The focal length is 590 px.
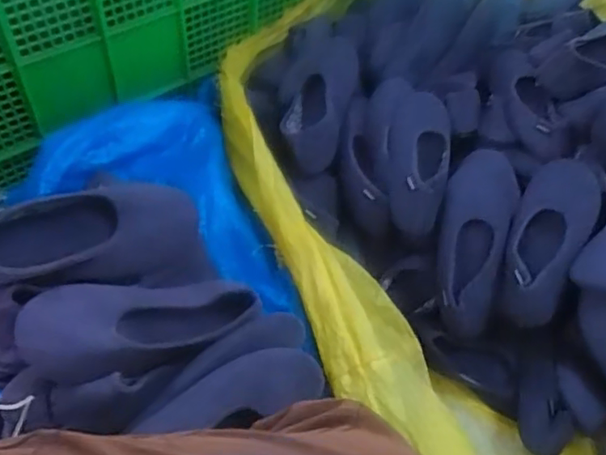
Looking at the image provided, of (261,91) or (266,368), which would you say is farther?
(261,91)

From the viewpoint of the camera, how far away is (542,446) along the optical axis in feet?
2.662

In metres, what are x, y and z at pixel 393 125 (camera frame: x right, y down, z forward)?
(0.146, -0.164, 0.946)

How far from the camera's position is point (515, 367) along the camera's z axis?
0.875 m

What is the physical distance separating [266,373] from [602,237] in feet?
1.768

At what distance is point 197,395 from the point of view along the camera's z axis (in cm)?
60.0

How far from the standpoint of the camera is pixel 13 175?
39.31 inches

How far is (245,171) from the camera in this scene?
2.913 ft

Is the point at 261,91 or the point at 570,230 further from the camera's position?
the point at 261,91

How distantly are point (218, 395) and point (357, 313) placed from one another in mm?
216

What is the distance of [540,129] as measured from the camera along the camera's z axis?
960 mm

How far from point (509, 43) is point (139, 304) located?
862mm

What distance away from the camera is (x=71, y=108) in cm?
97.0

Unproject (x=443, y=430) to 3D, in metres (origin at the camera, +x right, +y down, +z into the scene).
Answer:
(0.175, 0.252, 0.729)

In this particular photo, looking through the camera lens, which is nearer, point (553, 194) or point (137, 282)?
point (137, 282)

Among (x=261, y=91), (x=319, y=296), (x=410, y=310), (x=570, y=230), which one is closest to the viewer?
(x=319, y=296)

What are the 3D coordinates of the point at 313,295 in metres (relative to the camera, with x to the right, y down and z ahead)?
(0.014, 0.089, 0.758)

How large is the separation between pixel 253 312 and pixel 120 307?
0.451 ft

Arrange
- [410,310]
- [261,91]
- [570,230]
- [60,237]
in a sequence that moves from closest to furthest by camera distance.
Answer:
[60,237] < [570,230] < [410,310] < [261,91]

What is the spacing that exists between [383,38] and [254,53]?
25.7cm

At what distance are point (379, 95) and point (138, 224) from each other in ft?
1.723

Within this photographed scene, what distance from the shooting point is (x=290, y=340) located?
0.626 metres

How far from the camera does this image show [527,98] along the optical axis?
1.034m
